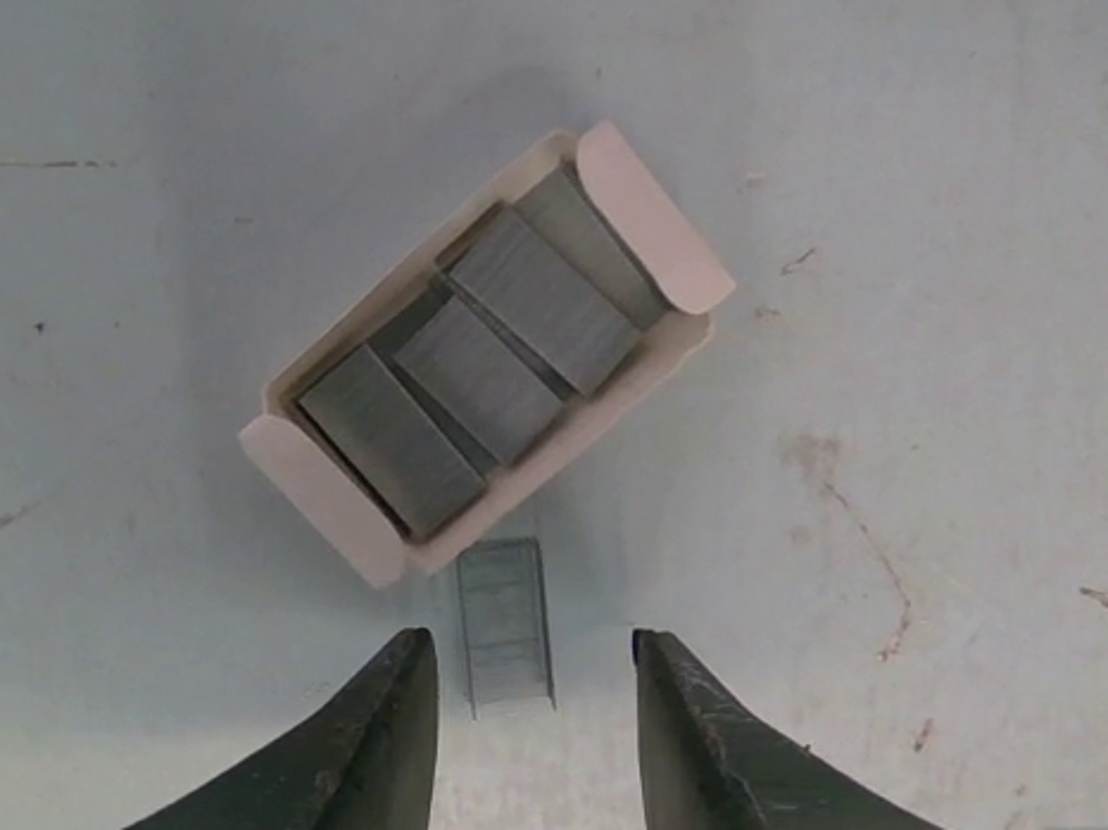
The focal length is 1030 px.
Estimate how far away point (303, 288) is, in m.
0.146
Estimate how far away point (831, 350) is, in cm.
15.6
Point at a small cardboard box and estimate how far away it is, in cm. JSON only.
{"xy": [284, 445], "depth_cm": 13.6}
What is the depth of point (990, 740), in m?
0.173
